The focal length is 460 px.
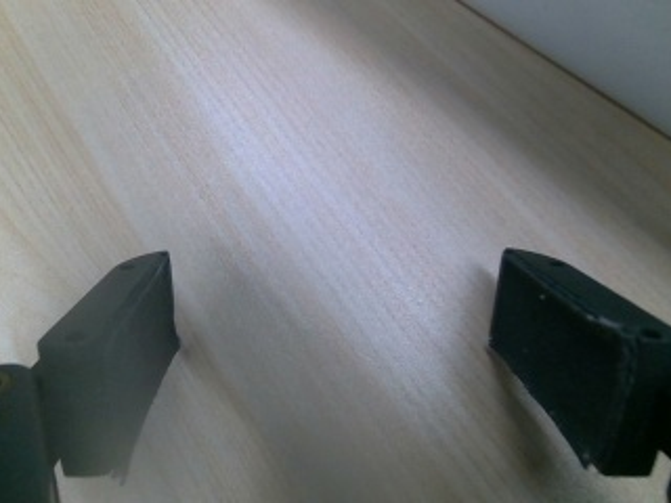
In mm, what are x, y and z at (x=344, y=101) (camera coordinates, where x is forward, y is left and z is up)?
(125, -2, 41)

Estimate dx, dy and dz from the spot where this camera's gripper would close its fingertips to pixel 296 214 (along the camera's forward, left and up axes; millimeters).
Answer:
(4, 8, 16)

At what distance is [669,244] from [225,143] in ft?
0.368

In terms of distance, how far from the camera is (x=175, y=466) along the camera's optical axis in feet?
0.334

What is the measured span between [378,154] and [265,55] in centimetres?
4.4

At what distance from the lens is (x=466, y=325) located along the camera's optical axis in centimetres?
11.0

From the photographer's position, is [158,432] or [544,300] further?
[158,432]

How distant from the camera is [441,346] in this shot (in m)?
0.109

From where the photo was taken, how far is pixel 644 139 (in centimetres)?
12.2

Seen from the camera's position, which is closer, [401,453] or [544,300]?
[544,300]

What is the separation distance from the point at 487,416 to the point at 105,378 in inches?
3.19

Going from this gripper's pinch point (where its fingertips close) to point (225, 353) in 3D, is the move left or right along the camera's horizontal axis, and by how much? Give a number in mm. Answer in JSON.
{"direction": "left", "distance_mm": 25}

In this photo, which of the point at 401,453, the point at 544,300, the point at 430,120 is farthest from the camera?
the point at 430,120

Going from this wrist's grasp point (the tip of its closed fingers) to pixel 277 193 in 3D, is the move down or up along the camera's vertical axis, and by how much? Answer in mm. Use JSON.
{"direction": "up", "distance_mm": 21}

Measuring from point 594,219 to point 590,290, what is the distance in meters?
0.048

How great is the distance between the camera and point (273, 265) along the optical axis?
0.113 meters

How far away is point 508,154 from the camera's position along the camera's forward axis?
0.397ft

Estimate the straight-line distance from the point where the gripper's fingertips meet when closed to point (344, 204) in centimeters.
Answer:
1.9

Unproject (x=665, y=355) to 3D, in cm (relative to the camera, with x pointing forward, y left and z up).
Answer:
(6.4, -4.4, -1.4)

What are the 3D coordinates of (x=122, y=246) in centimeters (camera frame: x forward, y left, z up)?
(11.4, 5.6, 0.1)

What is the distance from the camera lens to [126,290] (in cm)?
7.5

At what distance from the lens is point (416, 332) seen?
0.359 ft

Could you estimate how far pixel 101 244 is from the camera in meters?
0.115

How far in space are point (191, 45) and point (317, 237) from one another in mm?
70

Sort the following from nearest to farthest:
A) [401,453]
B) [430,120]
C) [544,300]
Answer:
1. [544,300]
2. [401,453]
3. [430,120]

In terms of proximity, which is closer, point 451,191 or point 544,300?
point 544,300

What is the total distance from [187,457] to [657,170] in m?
0.133
